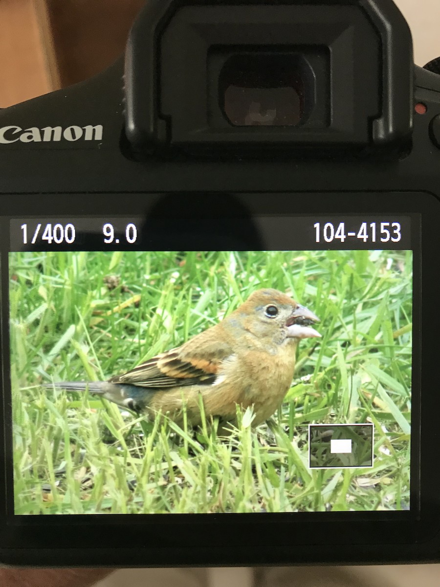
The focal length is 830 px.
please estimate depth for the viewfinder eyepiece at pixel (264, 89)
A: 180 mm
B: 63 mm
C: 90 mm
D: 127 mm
D
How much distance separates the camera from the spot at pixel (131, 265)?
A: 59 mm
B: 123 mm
B
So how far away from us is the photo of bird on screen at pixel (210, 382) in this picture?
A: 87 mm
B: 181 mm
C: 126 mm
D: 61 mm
C
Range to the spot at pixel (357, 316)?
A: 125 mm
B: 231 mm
A
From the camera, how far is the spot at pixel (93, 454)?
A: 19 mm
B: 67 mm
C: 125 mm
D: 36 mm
C
